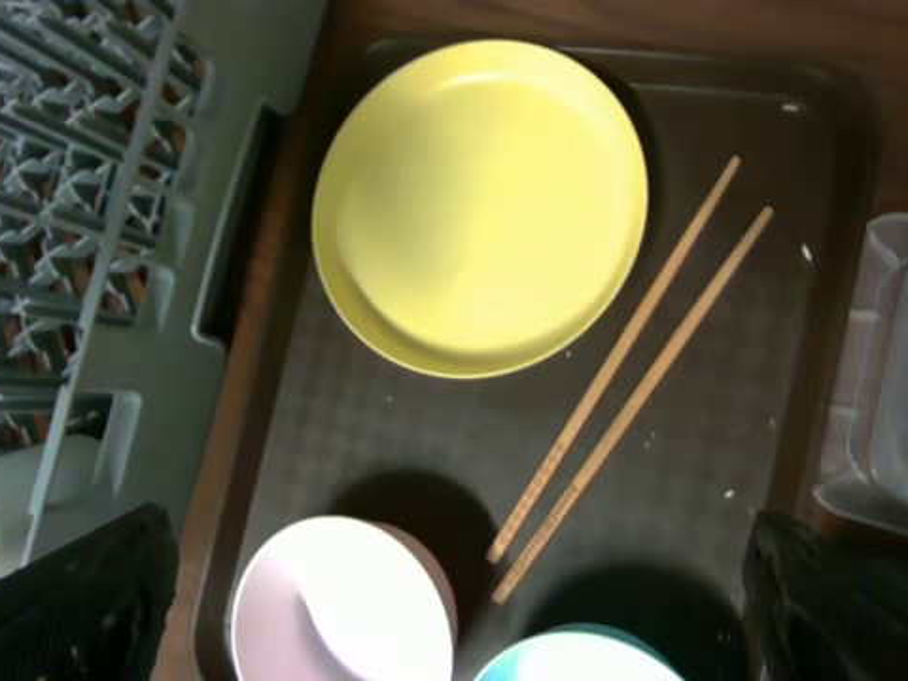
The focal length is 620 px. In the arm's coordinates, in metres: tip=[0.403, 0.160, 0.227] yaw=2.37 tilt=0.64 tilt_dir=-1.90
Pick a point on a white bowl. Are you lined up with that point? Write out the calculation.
White bowl: at (341, 608)
Where the gripper would land, going straight down: (592, 469)
Offset right in the picture ≈ -0.140 m
Offset up in the picture ≈ -0.082 m
Picture right, in the arm's axes = (cos(yaw), sin(yaw)) = (cos(2.37), sin(2.37)) = (-0.717, 0.697)
Picture up, in the arm's axes = (-sin(yaw), cos(yaw)) = (-0.697, -0.717)
Move = offset right * picture right + offset up * picture up = -0.140 * (-0.717, 0.697) + (-0.082) * (-0.697, -0.717) = (0.158, -0.039) m
Goal = tip + move = (0.403, 0.160) + (0.158, -0.039) = (0.561, 0.121) m
Length of the move = sqrt(0.158^2 + (-0.039)^2) = 0.163 m
Lined up (within 0.02 m)? 0.163 >= 0.02, so no
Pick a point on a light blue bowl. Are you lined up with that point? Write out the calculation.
Light blue bowl: at (581, 651)
Where the gripper would land, going straight down: (592, 469)
Offset right in the picture ≈ -0.004 m
Offset up in the picture ≈ -0.079 m
Picture right, in the arm's axes = (cos(yaw), sin(yaw)) = (cos(2.37), sin(2.37)) = (-0.717, 0.697)
Picture up, in the arm's axes = (-sin(yaw), cos(yaw)) = (-0.697, -0.717)
Move = offset right * picture right + offset up * picture up = -0.004 * (-0.717, 0.697) + (-0.079) * (-0.697, -0.717) = (0.058, 0.054) m
Goal = tip + move = (0.403, 0.160) + (0.058, 0.054) = (0.461, 0.214) m
Length of the move = sqrt(0.058^2 + 0.054^2) = 0.079 m
Lined up (within 0.02 m)? 0.079 >= 0.02, so no
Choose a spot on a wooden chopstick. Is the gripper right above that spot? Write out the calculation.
Wooden chopstick: at (674, 347)
Where the gripper would land, going straight down: (592, 469)
Offset right in the picture ≈ 0.042 m
Offset up in the picture ≈ 0.060 m
Picture right, in the arm's axes = (cos(yaw), sin(yaw)) = (cos(2.37), sin(2.37)) = (-0.717, 0.697)
Picture up, in the arm's axes = (-sin(yaw), cos(yaw)) = (-0.697, -0.717)
Move = offset right * picture right + offset up * picture up = 0.042 * (-0.717, 0.697) + 0.060 * (-0.697, -0.717) = (-0.072, -0.014) m
Goal = tip + move = (0.403, 0.160) + (-0.072, -0.014) = (0.331, 0.146) m
Length of the move = sqrt((-0.072)^2 + (-0.014)^2) = 0.073 m
Lined up (within 0.02 m)? 0.073 >= 0.02, so no
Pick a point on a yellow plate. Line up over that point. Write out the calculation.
Yellow plate: at (481, 216)
Where the gripper would land, going straight down: (592, 469)
Offset right in the picture ≈ -0.058 m
Offset up in the picture ≈ 0.137 m
Picture right, in the arm's axes = (cos(yaw), sin(yaw)) = (cos(2.37), sin(2.37)) = (-0.717, 0.697)
Picture up, in the arm's axes = (-sin(yaw), cos(yaw)) = (-0.697, -0.717)
Move = offset right * picture right + offset up * picture up = -0.058 * (-0.717, 0.697) + 0.137 * (-0.697, -0.717) = (-0.054, -0.139) m
Goal = tip + move = (0.403, 0.160) + (-0.054, -0.139) = (0.349, 0.021) m
Length of the move = sqrt((-0.054)^2 + (-0.139)^2) = 0.149 m
Lined up to begin with (within 0.02 m)? 0.149 >= 0.02, so no
